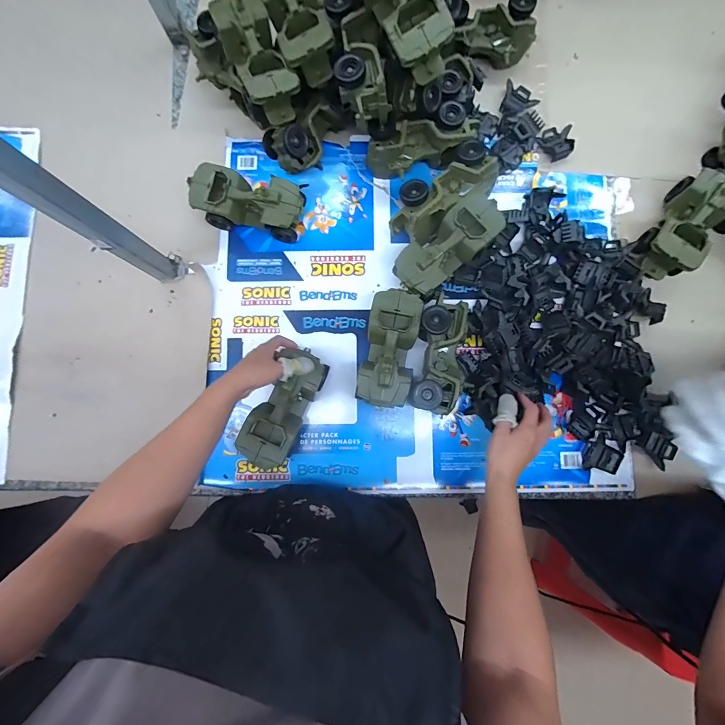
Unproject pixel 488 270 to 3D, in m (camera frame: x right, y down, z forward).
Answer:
(0.211, -0.154, 0.582)

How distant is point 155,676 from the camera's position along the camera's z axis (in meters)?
0.173

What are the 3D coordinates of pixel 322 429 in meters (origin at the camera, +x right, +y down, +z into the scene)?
(-0.067, 0.111, 0.579)

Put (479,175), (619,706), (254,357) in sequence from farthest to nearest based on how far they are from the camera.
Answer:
(619,706)
(479,175)
(254,357)

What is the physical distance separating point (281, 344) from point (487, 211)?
0.369 metres

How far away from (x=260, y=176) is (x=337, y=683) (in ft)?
2.264

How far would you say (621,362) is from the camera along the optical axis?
1.820 feet

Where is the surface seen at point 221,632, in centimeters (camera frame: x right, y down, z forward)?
(-7.9, 15.2, 19.5)

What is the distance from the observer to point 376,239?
23.88 inches

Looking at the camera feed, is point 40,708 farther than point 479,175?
No

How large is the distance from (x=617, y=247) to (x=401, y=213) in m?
0.380

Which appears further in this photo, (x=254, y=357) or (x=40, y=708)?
(x=254, y=357)

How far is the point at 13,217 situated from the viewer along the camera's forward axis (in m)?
0.626

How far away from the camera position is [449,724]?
0.188 m

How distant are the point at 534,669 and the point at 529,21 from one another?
859 millimetres

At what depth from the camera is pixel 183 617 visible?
20.0cm

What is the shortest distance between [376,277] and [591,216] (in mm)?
389

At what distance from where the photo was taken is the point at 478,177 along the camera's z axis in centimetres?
54.0

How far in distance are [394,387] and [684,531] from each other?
430mm

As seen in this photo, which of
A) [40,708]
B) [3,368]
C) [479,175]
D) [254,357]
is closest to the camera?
[40,708]

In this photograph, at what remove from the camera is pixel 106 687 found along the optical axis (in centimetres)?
17.0

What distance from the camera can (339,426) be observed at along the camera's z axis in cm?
58.1
